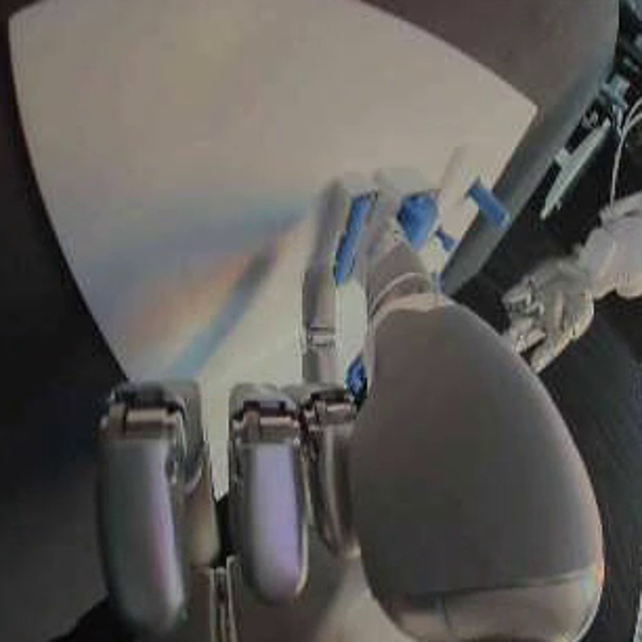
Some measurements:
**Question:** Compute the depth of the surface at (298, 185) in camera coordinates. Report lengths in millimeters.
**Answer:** roughly 125 mm

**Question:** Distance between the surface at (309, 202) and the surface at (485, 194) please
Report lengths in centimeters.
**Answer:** roughly 19.1 cm

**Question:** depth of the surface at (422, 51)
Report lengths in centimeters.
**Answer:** roughly 11.2 cm

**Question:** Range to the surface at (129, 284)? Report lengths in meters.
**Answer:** roughly 0.095 m

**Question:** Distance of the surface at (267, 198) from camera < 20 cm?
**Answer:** yes

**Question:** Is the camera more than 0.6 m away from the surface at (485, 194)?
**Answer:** no

